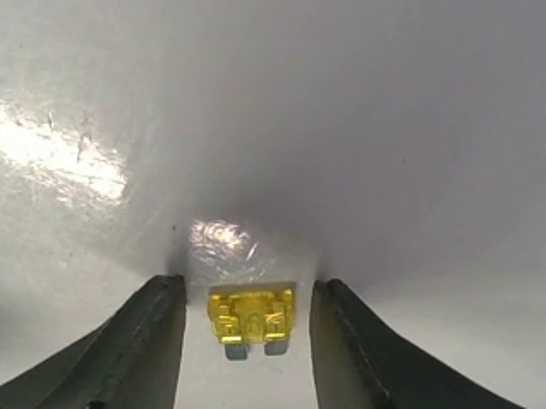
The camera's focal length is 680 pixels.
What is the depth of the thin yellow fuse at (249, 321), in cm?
15.3
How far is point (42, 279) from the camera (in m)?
0.150
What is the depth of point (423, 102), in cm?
12.8
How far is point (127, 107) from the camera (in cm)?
12.8
